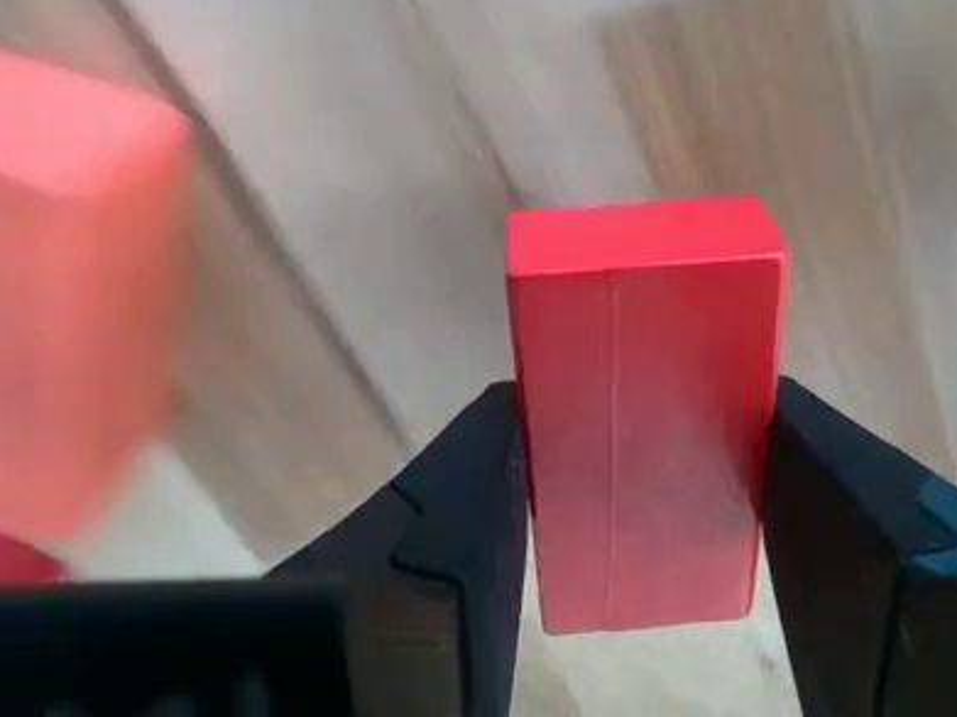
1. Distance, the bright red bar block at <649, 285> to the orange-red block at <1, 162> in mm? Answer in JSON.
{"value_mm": 75}
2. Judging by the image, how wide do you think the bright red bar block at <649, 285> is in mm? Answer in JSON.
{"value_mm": 29}
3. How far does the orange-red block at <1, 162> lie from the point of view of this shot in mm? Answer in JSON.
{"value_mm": 89}
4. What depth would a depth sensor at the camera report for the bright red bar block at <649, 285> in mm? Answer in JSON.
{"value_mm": 85}
